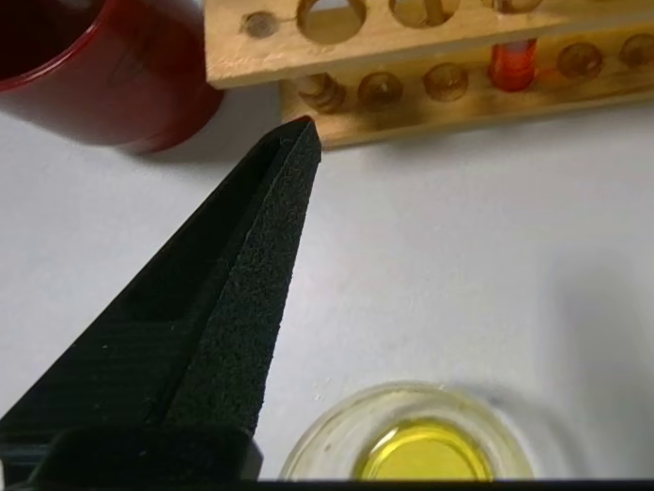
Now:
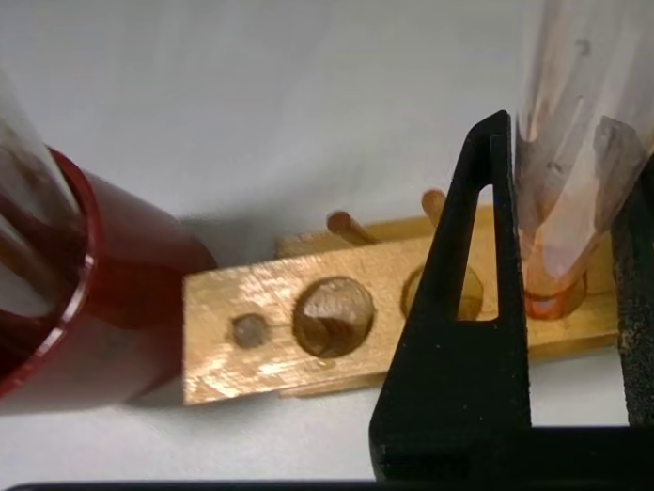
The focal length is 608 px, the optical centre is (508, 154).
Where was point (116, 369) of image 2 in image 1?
[140, 95]
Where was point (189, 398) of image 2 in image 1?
[210, 74]
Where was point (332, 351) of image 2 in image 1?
[331, 39]
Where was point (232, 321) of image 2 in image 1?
[245, 17]
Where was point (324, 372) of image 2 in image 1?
[324, 54]
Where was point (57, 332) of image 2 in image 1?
[94, 25]
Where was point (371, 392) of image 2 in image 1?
[364, 150]
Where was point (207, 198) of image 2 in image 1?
out of view
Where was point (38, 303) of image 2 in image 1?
out of view
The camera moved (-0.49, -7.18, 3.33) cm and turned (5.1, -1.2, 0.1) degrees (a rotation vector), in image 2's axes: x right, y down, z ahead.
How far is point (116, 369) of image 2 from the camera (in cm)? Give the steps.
Same point in image 1: (140, 95)
Lens distortion: small
Corrected for the turn = (140, 95) rotated by (-5.1, 1.2, -0.1) degrees = (159, 150)
Disparity in y = 150 - 369 = -219 px
Pixels from centre = 150 - 154 = -4 px
Depth = (focal length × move down - pixels from centre × move ahead) / disparity = (608 × (-7.18) - (-4) × 3.33) / (-219) = (-4365.44 - (-13.32)) / (-219) = -4352.12 / (-219) = 19.9 cm
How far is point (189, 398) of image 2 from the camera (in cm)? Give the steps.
Same point in image 1: (210, 74)
Lens distortion: small
Corrected for the turn = (210, 74) rotated by (-5.1, 1.2, -0.1) degrees = (228, 130)
Disparity in y = 130 - 398 = -268 px
Pixels from centre = 130 - 154 = -24 px
Depth = (focal length × move down - pixels from centre × move ahead) / disparity = (608 × (-7.18) - (-24) × 3.33) / (-268) = (-4365.44 - (-79.92)) / (-268) = -4285.52 / (-268) = 16.0 cm
